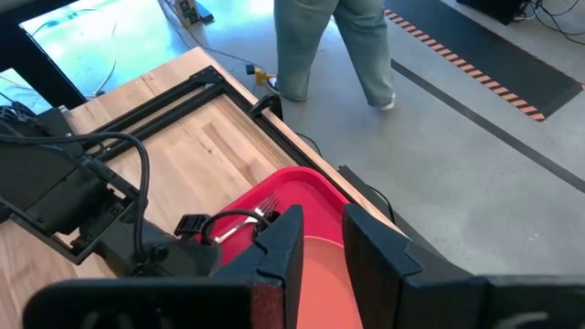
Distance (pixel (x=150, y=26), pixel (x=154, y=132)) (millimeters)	2138
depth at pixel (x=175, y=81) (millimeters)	707
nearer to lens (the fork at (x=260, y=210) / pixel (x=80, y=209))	pixel (x=80, y=209)
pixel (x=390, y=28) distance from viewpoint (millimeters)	2277
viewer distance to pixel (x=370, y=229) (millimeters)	83
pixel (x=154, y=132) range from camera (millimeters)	629
